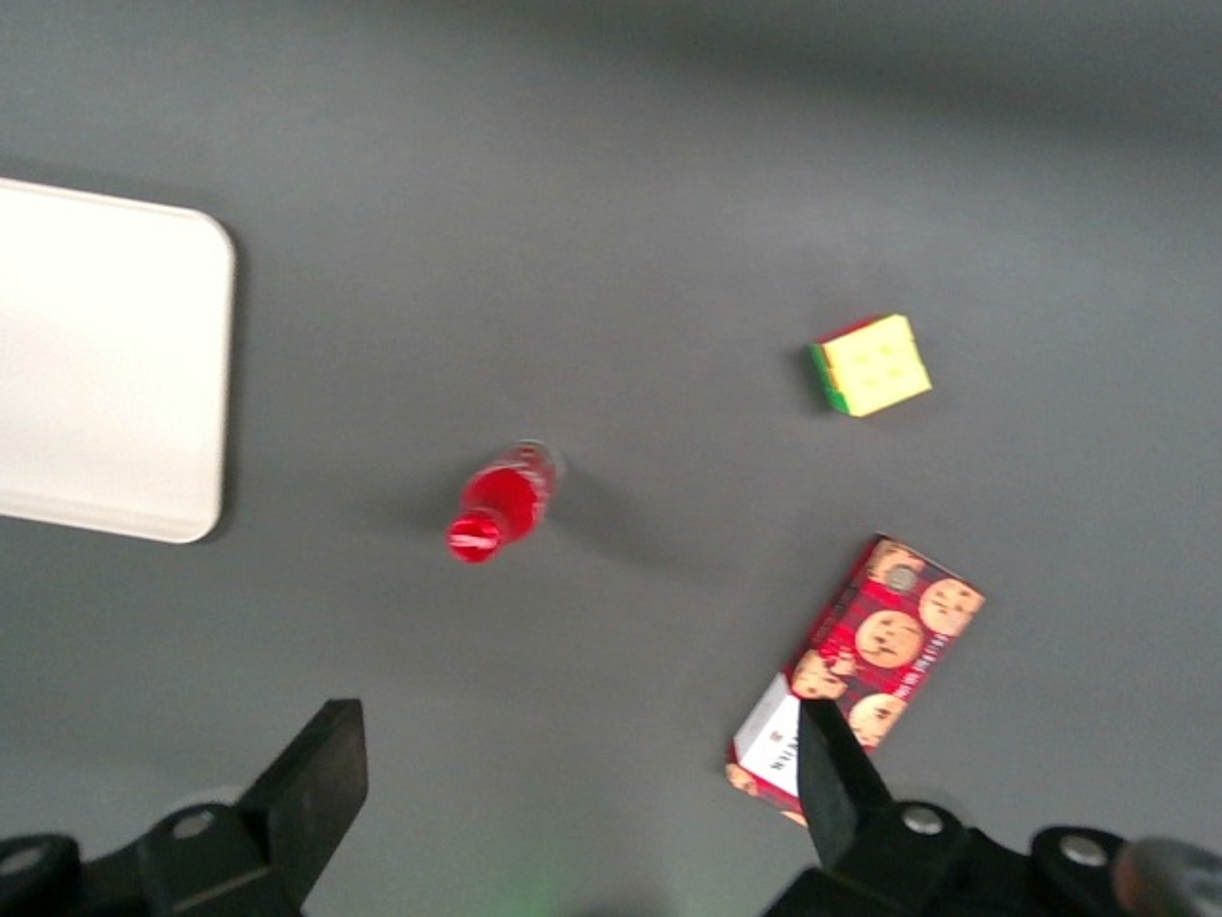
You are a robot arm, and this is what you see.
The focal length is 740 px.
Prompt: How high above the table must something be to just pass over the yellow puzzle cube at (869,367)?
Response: Approximately 56 millimetres

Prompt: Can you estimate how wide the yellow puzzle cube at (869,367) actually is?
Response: Approximately 67 millimetres

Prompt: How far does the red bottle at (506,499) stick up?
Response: Approximately 187 millimetres

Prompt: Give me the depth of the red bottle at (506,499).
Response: Approximately 460 millimetres

